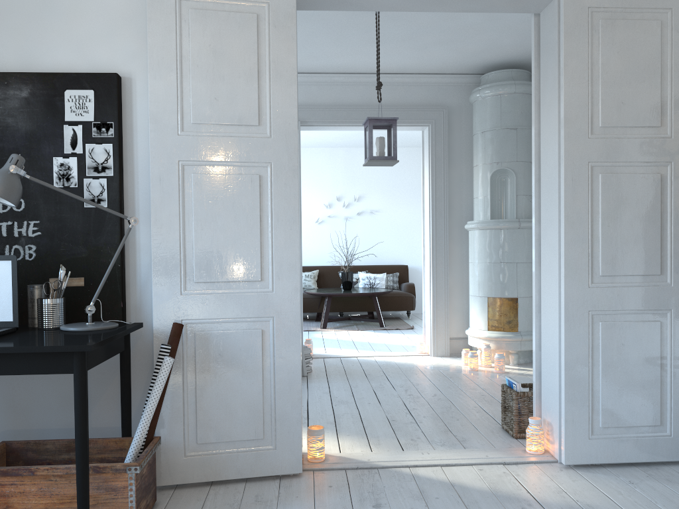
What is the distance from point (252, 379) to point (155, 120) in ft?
4.11

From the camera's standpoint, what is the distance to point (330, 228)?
388 inches

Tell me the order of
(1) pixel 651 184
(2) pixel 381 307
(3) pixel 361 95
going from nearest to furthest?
1. (1) pixel 651 184
2. (3) pixel 361 95
3. (2) pixel 381 307

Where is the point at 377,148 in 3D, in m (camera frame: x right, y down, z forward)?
(0.27, -0.83, 4.21)

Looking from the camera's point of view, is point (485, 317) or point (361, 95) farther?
point (361, 95)

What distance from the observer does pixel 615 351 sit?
286cm

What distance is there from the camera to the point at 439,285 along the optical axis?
5903mm

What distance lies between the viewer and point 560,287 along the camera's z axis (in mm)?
2925

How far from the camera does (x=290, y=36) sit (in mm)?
2735

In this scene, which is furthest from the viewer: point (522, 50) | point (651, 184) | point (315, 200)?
point (315, 200)

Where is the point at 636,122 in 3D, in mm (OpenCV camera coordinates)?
(1435, -687, 2836)

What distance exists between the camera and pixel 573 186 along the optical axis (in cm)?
282

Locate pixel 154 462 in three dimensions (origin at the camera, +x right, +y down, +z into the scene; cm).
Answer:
(-79, 84, 250)

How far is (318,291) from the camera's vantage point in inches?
328

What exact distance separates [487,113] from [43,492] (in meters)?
4.70

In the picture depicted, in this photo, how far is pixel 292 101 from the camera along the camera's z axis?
274cm

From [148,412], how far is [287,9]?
1.90m

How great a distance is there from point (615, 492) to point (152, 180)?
2463 mm

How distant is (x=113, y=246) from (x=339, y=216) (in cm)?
724

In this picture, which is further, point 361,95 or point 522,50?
point 361,95

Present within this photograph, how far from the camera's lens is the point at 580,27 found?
2809mm

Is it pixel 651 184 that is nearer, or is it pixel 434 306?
pixel 651 184

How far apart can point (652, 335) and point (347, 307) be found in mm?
6210
